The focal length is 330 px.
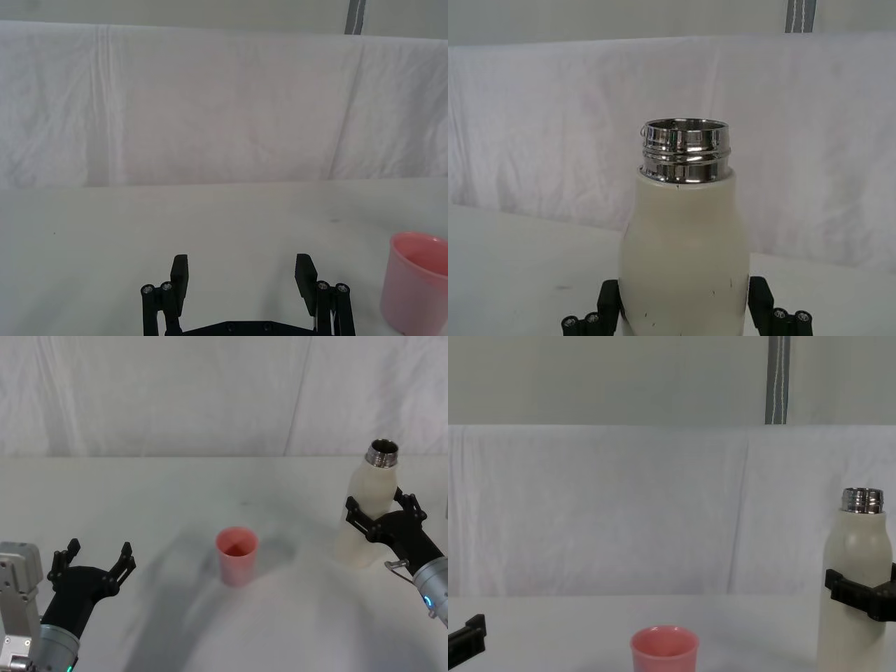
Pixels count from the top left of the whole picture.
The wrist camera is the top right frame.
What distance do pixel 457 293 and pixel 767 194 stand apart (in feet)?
1.455

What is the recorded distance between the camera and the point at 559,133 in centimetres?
61.2

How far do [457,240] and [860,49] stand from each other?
2.154 ft

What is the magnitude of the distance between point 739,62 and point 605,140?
0.261 m

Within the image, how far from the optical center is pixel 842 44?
0.437m

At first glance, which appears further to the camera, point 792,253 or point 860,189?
point 792,253

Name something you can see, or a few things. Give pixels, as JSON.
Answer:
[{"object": "thermos", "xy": [684, 262]}]

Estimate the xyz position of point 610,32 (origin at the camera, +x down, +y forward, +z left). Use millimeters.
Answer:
(-328, 804, 148)

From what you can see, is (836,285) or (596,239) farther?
(596,239)

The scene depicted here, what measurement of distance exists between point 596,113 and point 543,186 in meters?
0.199

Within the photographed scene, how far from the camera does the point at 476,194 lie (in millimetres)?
721

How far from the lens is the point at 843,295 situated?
37.6 centimetres

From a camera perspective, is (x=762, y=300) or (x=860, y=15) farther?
(x=860, y=15)

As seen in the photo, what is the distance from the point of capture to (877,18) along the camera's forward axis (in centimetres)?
61.1

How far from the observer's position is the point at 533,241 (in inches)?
20.00

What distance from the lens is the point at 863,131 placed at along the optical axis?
1.486 feet

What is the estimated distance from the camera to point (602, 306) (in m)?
0.150

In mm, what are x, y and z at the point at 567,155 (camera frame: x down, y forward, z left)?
(-24, 617, 197)
